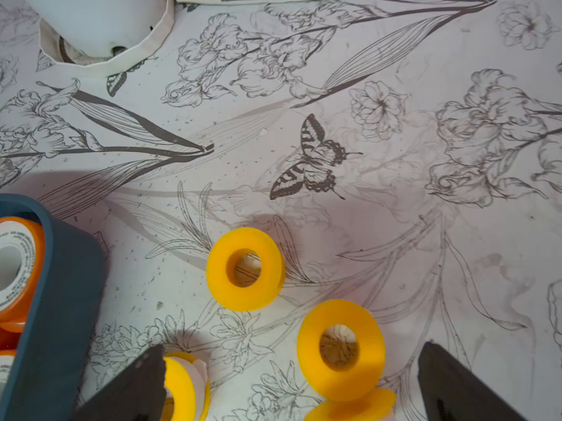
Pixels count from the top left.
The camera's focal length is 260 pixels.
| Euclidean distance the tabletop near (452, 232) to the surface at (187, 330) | 228 mm |
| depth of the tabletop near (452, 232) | 209 mm |
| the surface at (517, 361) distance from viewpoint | 176 mm |
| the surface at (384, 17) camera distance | 288 mm |
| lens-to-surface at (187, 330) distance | 216 mm |
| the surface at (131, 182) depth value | 268 mm |
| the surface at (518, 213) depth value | 205 mm |
